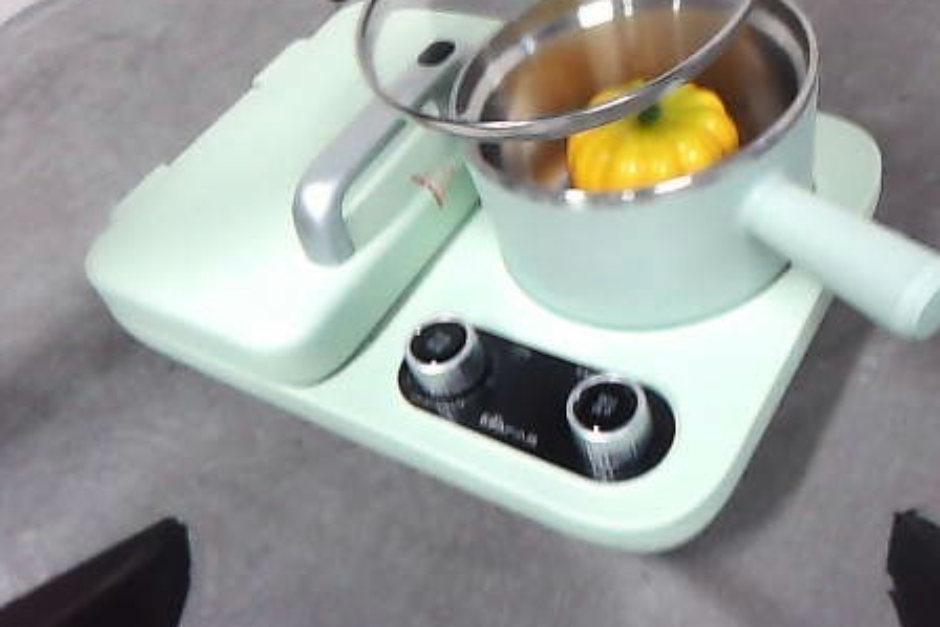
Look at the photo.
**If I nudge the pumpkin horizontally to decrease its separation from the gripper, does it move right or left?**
left

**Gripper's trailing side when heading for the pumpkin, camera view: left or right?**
left

